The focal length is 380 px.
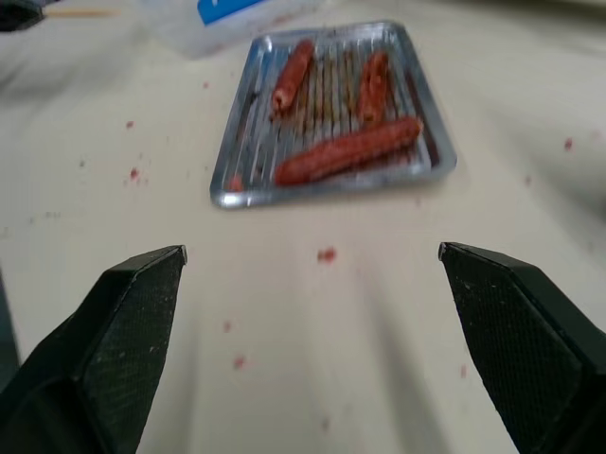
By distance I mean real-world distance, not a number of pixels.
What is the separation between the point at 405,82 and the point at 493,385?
0.250 m

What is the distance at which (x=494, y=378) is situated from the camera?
7.7cm

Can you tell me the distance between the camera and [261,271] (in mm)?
190

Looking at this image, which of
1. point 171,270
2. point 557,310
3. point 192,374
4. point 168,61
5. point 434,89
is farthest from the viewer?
point 168,61

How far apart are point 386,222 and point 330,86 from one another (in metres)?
0.144

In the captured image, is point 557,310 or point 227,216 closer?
point 557,310

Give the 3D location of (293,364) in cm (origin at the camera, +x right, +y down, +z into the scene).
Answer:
(-0.2, 5.8, 15.5)

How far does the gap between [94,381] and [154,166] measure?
23.3cm

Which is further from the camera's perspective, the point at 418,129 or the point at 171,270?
the point at 418,129

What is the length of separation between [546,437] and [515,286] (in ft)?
0.085

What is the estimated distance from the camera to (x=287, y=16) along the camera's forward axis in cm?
39.9

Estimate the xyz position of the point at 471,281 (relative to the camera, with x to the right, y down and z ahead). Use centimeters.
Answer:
(4.1, 1.3, 8.8)

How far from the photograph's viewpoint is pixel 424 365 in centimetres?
14.7

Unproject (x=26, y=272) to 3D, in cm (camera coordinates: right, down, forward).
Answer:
(-15.6, 2.7, 21.1)

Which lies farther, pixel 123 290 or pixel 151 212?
pixel 151 212

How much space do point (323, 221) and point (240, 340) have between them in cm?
7.7

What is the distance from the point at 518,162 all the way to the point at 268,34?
0.256 m

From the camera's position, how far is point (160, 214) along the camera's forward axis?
22.9 cm

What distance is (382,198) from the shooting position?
210mm

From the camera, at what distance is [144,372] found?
0.242ft

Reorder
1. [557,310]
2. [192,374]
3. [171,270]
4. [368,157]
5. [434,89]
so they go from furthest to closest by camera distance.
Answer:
1. [434,89]
2. [368,157]
3. [192,374]
4. [171,270]
5. [557,310]

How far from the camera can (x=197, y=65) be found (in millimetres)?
375

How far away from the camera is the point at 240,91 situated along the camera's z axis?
0.303 metres
